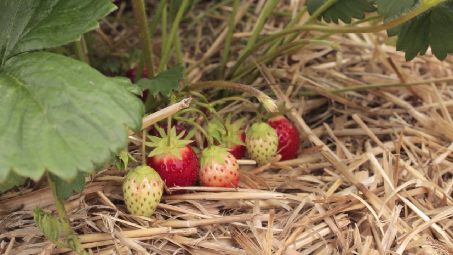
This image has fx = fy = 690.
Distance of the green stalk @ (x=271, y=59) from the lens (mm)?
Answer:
545 millimetres
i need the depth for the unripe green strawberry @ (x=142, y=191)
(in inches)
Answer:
16.1 inches
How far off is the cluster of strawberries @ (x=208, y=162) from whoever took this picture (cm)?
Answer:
44.1 centimetres
